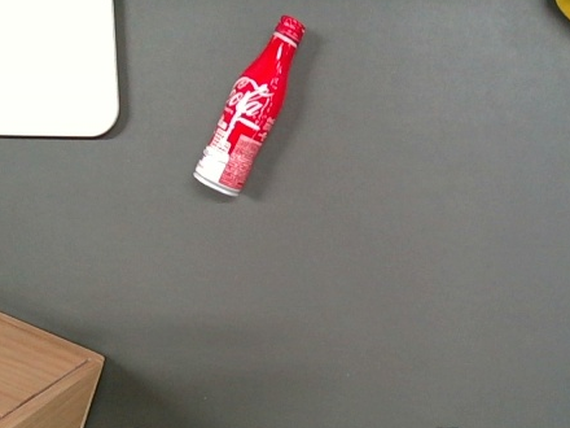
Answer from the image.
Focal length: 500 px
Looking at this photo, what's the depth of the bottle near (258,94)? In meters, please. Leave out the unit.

0.490

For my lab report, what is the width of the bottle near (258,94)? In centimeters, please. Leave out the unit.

5.1

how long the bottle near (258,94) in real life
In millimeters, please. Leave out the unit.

186

